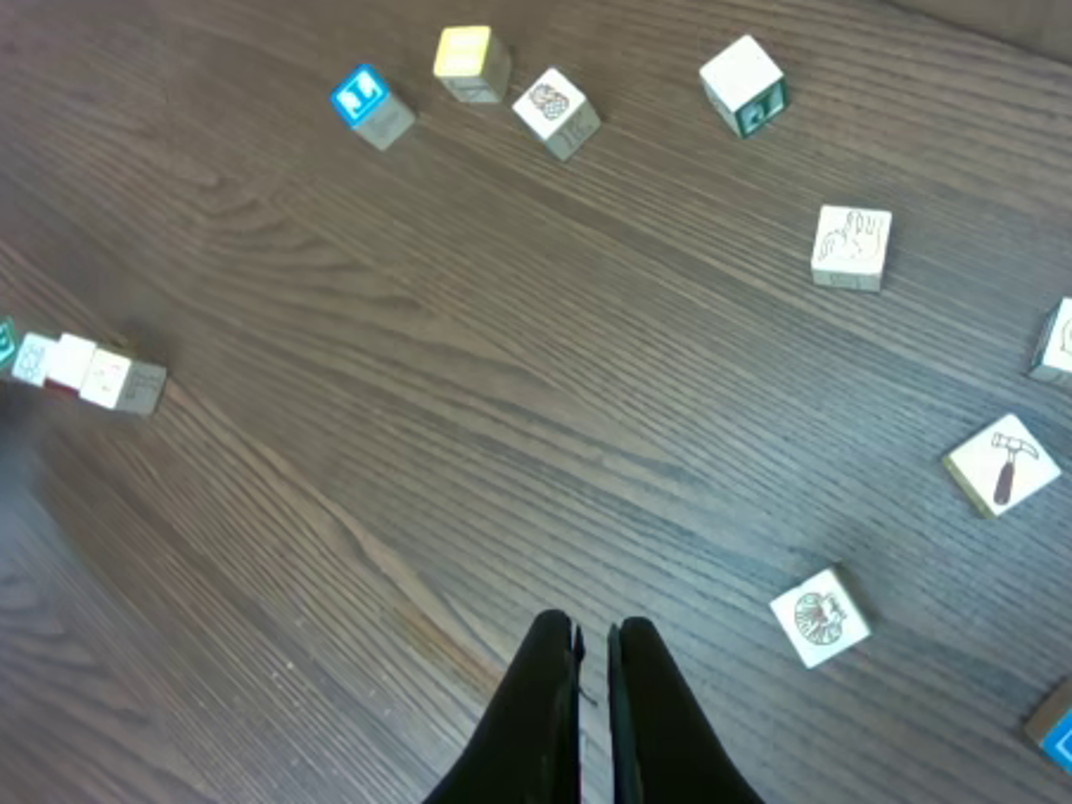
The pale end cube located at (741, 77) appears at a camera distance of 37 cm.
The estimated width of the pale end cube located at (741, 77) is 3 cm.
